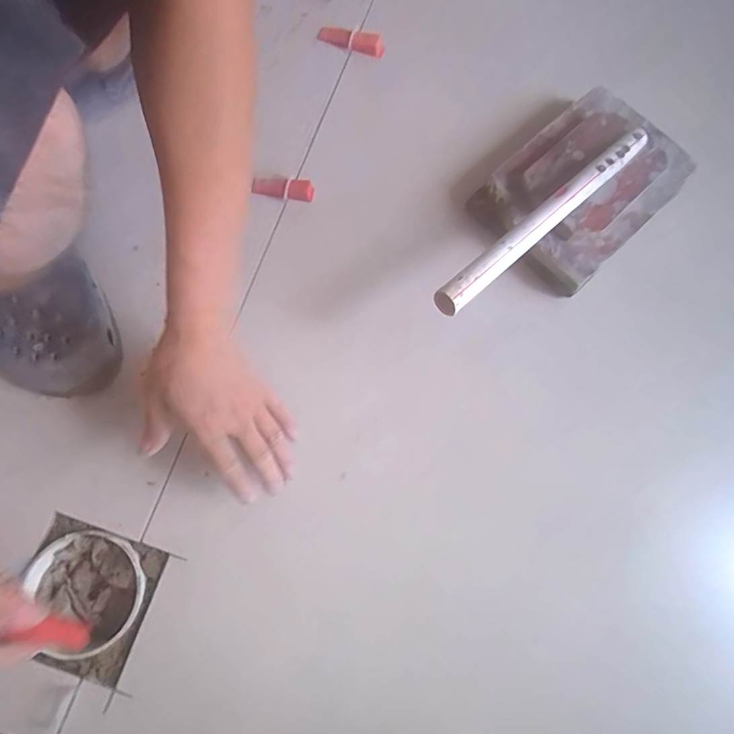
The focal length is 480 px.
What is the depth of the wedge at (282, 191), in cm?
55.8
